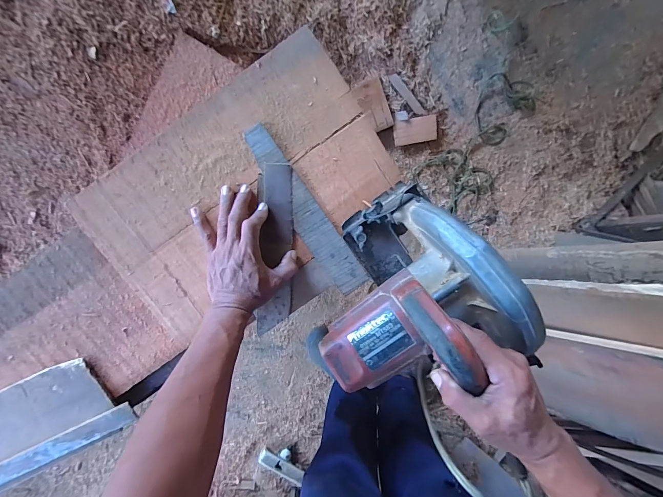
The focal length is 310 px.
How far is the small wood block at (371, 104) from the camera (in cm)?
87.2
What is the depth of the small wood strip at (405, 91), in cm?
87.1
